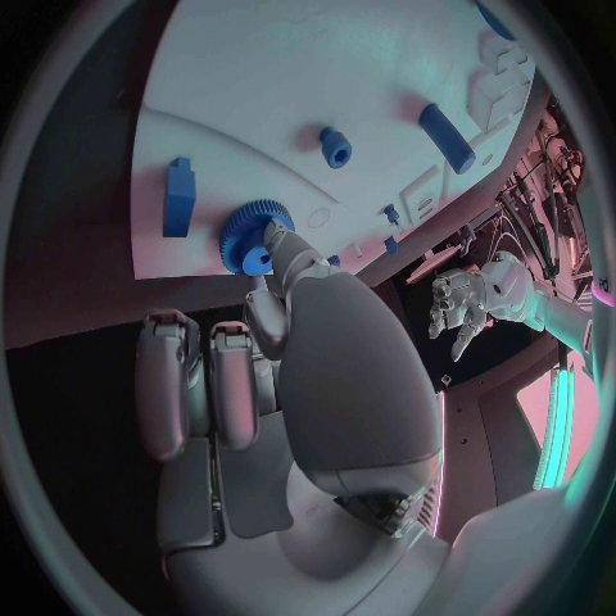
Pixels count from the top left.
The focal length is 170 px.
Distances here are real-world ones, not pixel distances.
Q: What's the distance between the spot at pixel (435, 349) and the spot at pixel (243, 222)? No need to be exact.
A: The estimated distance from the spot at pixel (243, 222) to the spot at pixel (435, 349) is 311 centimeters.
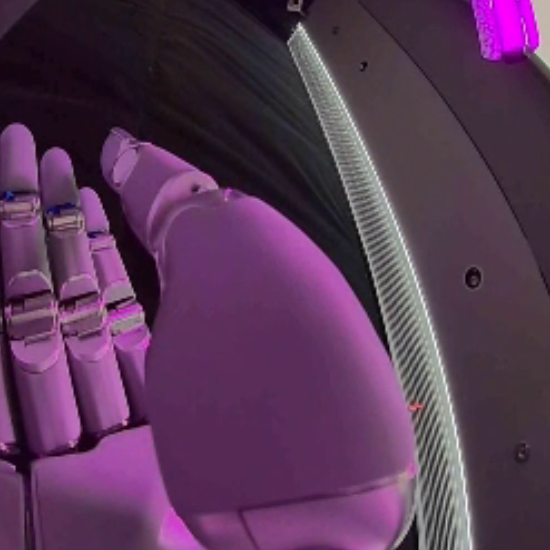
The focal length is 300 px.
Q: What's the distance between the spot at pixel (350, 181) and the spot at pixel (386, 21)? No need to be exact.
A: The estimated distance from the spot at pixel (386, 21) to the spot at pixel (350, 181) is 103 centimeters.
